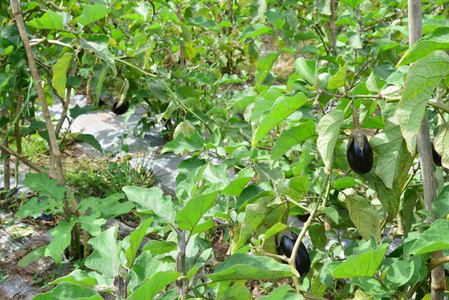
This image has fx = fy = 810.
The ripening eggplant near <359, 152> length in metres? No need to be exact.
0.1
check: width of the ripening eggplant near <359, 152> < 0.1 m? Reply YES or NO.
YES
